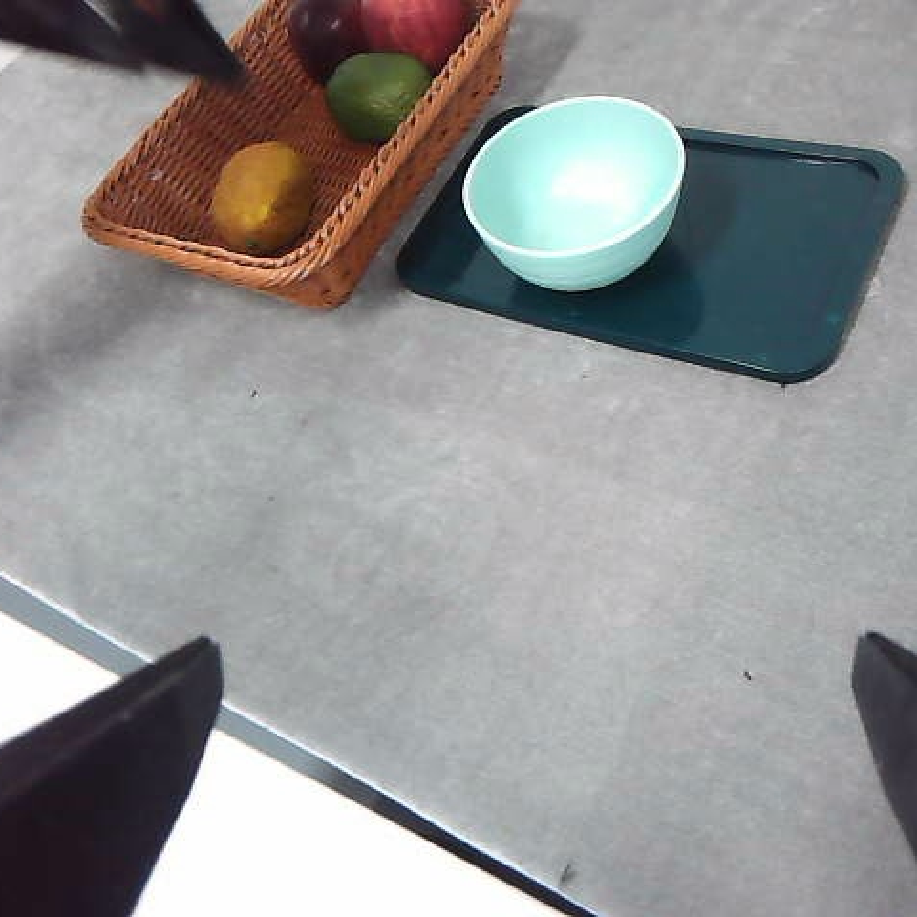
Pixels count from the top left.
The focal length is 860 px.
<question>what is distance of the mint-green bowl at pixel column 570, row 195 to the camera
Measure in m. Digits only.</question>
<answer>0.516</answer>
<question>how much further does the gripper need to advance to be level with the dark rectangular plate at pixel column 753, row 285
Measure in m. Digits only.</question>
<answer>0.361</answer>
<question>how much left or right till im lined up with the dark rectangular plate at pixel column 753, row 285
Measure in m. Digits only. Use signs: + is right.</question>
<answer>+0.116</answer>
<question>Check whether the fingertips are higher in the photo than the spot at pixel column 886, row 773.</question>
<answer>yes</answer>
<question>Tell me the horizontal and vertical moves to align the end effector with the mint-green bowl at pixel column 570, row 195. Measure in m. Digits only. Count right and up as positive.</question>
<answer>[+0.020, +0.031]</answer>
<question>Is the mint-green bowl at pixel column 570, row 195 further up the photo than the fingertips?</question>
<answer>yes</answer>
